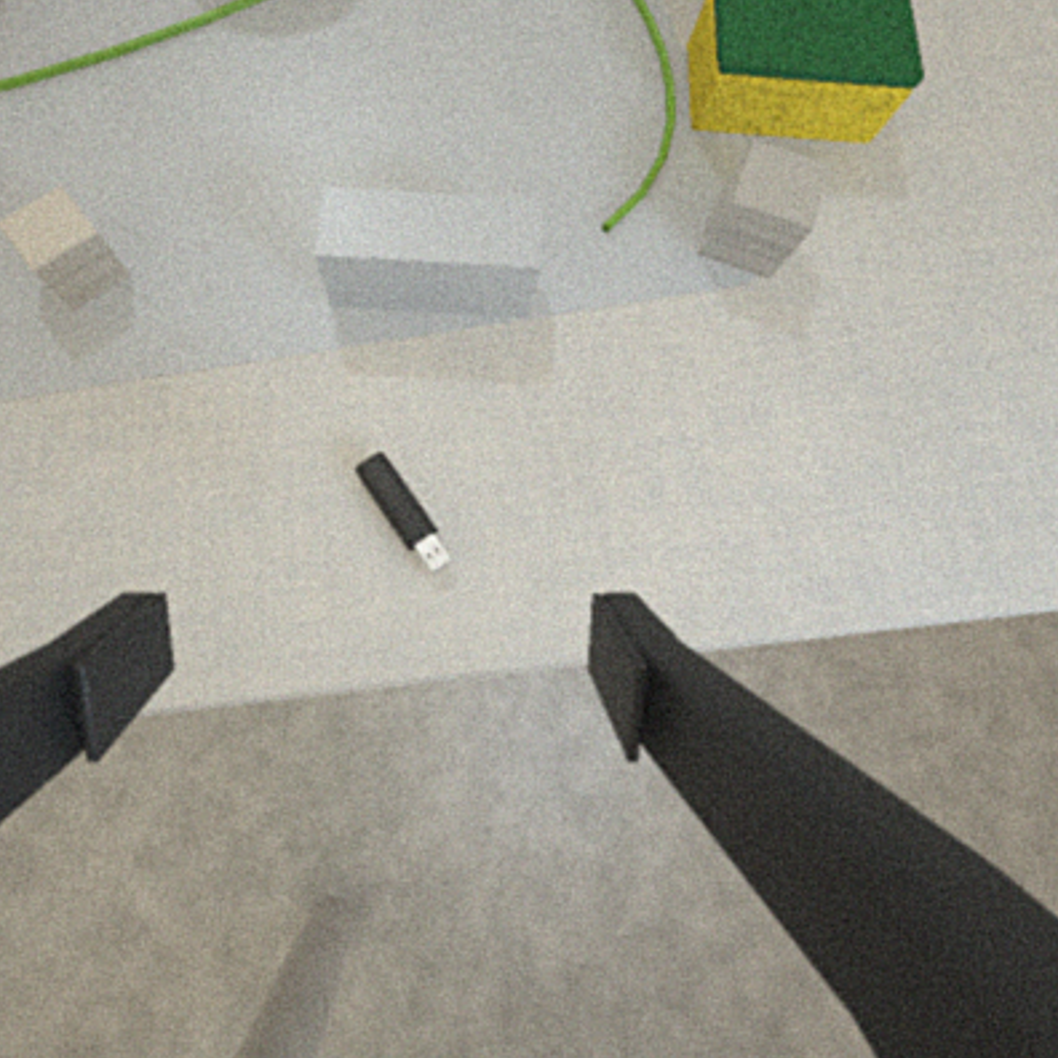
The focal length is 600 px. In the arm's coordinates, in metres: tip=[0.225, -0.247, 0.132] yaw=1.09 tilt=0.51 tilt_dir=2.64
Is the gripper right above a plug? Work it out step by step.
Plug: pixel (402, 508)
Going straight down, the gripper lands at: (400, 640)
Gap right in the image ≈ 0.000 m
Gap up in the image ≈ 0.047 m
Image right, in the arm's axes = (cos(yaw), sin(yaw)) = (cos(1.09), sin(1.09)) = (0.462, 0.887)
Image up, in the arm's axes = (-sin(yaw), cos(yaw)) = (-0.887, 0.462)
Move = gap right × image right + gap up × image up = 0.000 × (0.462, 0.887) + 0.047 × (-0.887, 0.462) = (-0.042, 0.022) m
New position = tip + move = (0.225, -0.247) + (-0.042, 0.022) = (0.183, -0.225) m
Length of the move = √((-0.042)² + 0.022²) = 0.047 m
Lined up (within 0.02 m)? 0.047 ≥ 0.02, so no
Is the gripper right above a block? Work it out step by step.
Block: pixel (428, 252)
Going straight down, the gripper lands at: (400, 640)
Gap right in the image ≈ 0.010 m
Gap up in the image ≈ 0.142 m
Image right, in the arm's axes = (cos(yaw), sin(yaw)) = (cos(1.09), sin(1.09)) = (0.462, 0.887)
Image up, in the arm's axes = (-sin(yaw), cos(yaw)) = (-0.887, 0.462)
Move = gap right × image right + gap up × image up = 0.010 × (0.462, 0.887) + 0.142 × (-0.887, 0.462) = (-0.121, 0.074) m
New position = tip + move = (0.225, -0.247) + (-0.121, 0.074) = (0.104, -0.173) m
Length of the move = √((-0.121)² + 0.074²) = 0.142 m
Lined up (within 0.02 m)? 0.142 ≥ 0.02, so no
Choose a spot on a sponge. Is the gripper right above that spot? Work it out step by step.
Sponge: pixel (802, 57)
Going straight down, the gripper lands at: (400, 640)
Gap right in the image ≈ 0.166 m
Gap up in the image ≈ 0.239 m
Image right, in the arm's axes = (cos(yaw), sin(yaw)) = (cos(1.09), sin(1.09)) = (0.462, 0.887)
Image up, in the arm's axes = (-sin(yaw), cos(yaw)) = (-0.887, 0.462)
Move = gap right × image right + gap up × image up = 0.166 × (0.462, 0.887) + 0.239 × (-0.887, 0.462) = (-0.135, 0.258) m
New position = tip + move = (0.225, -0.247) + (-0.135, 0.258) = (0.090, 0.011) m
Length of the move = √((-0.135)² + 0.258²) = 0.291 m
Lined up (within 0.02 m)? 0.291 ≥ 0.02, so no
